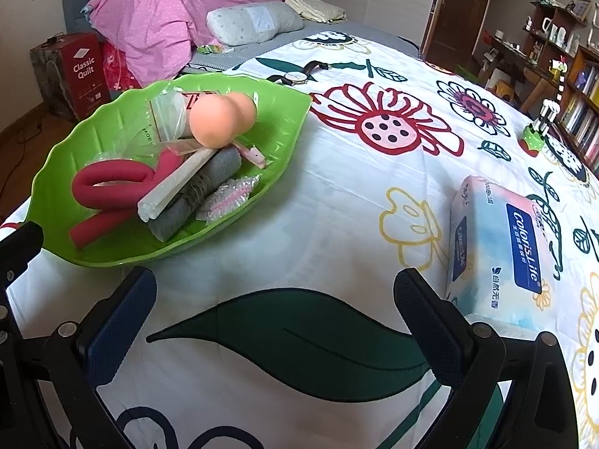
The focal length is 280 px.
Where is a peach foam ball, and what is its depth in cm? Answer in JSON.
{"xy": [213, 123], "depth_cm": 18.2}
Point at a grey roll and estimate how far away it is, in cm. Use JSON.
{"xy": [200, 192], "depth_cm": 18.9}
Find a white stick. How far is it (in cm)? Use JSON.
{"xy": [177, 183], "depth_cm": 15.4}
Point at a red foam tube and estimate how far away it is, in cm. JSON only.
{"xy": [108, 187], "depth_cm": 15.6}
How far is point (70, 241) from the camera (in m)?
0.15
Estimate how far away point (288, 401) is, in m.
0.12
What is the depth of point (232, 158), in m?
0.20
